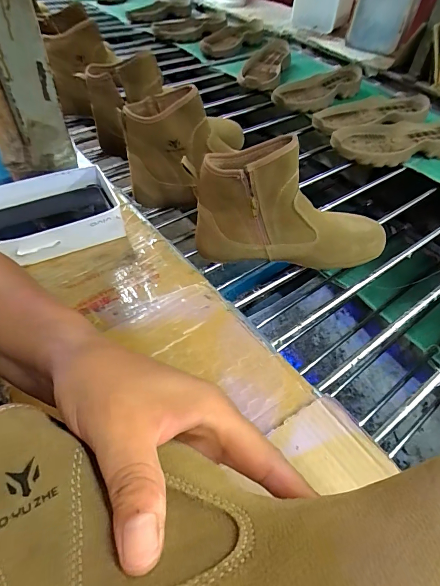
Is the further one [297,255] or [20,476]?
[297,255]

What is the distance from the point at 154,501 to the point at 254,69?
3.455ft

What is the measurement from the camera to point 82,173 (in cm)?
47.3

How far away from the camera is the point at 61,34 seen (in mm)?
626

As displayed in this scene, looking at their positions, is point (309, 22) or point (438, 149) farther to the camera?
point (309, 22)

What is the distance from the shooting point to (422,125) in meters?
0.744

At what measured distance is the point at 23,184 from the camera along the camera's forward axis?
0.446 m

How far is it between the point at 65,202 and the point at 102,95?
0.691 feet

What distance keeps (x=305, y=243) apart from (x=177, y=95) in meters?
0.257

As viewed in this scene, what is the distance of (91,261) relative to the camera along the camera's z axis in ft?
1.436

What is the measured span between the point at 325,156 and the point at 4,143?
2.936 feet

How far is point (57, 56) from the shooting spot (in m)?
0.606

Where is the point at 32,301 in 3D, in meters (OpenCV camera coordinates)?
(-0.119, 0.006, 0.227)

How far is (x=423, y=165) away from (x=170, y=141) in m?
0.504

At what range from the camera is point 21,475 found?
5.88 inches

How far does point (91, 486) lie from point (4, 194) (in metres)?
0.418

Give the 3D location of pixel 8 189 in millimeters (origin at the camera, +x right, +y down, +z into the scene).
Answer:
(-261, -128, 442)

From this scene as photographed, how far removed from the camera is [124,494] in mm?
130

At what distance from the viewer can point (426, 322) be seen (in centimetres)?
83.8

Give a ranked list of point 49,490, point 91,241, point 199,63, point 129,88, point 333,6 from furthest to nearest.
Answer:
point 333,6 > point 199,63 > point 129,88 > point 91,241 > point 49,490

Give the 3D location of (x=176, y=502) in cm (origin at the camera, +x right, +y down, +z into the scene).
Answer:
(-1.7, 8.1, 13.7)

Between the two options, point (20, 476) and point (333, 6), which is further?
point (333, 6)

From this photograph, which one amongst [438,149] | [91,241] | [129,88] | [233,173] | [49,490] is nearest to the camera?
[49,490]
